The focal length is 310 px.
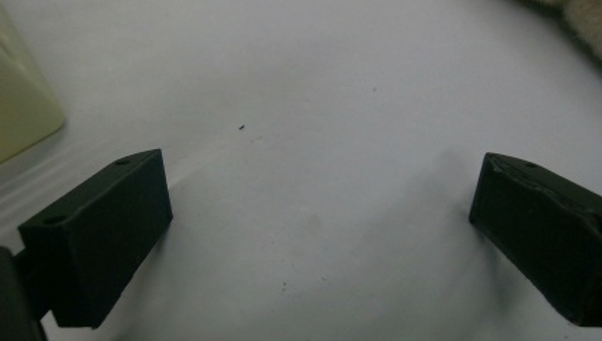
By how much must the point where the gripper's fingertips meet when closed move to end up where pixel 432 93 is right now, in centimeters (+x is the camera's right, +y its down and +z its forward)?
(4.0, -3.1, 0.5)

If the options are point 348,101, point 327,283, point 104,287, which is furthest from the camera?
point 348,101

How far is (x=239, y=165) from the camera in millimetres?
102

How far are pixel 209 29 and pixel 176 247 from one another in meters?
0.089

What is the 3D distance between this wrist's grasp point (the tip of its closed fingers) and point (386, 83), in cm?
4.3

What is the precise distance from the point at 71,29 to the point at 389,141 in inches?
5.31

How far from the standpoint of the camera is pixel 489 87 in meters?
0.118

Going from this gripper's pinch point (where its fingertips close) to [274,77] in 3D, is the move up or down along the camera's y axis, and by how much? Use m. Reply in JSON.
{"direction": "up", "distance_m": 0.038}

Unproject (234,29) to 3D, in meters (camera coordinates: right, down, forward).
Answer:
(-0.027, -0.059, 0.127)

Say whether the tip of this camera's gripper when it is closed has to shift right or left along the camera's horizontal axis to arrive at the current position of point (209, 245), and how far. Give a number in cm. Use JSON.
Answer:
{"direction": "left", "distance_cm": 3.7}

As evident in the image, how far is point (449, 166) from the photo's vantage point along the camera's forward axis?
0.340 feet

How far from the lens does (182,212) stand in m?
0.096

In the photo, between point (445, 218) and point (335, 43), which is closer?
point (445, 218)

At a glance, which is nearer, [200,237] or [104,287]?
[104,287]

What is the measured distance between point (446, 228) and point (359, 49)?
7.6 cm

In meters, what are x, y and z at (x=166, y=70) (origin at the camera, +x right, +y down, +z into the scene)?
(-0.052, -0.039, 0.118)

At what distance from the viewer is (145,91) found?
11.4cm

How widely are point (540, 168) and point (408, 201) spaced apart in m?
0.036

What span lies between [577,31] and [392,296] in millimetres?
129

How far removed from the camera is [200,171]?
101 millimetres

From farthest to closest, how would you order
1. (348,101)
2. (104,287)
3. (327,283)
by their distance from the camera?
(348,101) → (327,283) → (104,287)

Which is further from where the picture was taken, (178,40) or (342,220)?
(178,40)

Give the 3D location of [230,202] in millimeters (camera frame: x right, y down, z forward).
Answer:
(-22, 10, 97)

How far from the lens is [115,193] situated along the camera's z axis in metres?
0.064

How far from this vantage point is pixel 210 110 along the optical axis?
111 millimetres

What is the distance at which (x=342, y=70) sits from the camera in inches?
4.71

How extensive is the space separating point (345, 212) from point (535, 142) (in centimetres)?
7.4
